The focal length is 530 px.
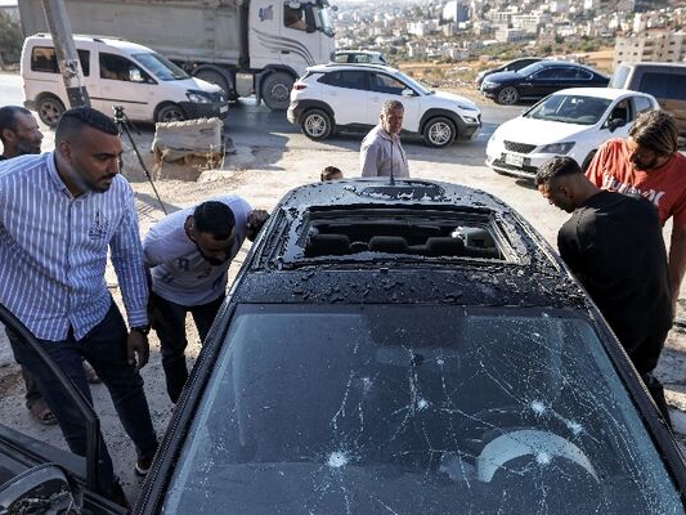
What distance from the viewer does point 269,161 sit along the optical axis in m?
9.12

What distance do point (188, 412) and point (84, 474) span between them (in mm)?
623

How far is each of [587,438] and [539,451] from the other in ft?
0.50

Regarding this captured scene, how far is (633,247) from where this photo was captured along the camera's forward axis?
2.37m

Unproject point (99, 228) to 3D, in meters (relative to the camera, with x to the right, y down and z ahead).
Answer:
(-1.09, -0.14, 2.56)

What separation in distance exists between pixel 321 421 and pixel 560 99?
8331mm

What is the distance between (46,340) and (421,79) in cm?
2561

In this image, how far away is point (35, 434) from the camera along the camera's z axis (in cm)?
340

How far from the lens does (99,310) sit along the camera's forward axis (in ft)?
8.76

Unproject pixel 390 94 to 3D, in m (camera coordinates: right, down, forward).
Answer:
(0.97, -3.21, 10.27)

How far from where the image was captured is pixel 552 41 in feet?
228

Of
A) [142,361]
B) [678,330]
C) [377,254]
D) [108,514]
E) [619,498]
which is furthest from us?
[678,330]

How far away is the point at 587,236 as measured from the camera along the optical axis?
2.43 metres

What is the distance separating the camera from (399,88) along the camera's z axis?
10.4 m

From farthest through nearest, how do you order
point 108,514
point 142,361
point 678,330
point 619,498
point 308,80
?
point 308,80
point 678,330
point 142,361
point 108,514
point 619,498

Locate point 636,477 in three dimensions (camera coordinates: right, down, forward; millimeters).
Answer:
(837, 624, 1446)

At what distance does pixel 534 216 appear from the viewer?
6451mm

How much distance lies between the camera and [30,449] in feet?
6.47

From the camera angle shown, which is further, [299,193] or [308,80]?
[308,80]

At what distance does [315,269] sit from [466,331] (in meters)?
0.60

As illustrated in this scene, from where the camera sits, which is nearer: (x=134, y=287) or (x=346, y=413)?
(x=346, y=413)

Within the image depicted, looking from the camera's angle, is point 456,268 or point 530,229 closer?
point 456,268

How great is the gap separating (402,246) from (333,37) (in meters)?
14.2
